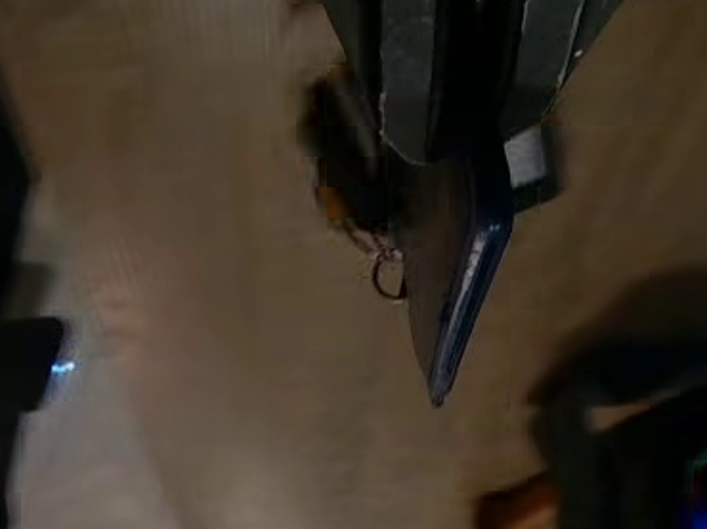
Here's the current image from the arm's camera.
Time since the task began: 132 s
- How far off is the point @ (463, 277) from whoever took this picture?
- Approx. 10.2 cm.
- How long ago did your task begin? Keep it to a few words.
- 132 seconds ago
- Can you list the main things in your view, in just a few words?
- Gripper jaws, thin dark slab, small ring, brownish surface, dark blurry objects
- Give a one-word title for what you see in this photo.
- Grasp
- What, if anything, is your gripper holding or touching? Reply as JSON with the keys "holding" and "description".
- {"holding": true, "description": "a thin, flat, dark object with a shiny bluish edge"}
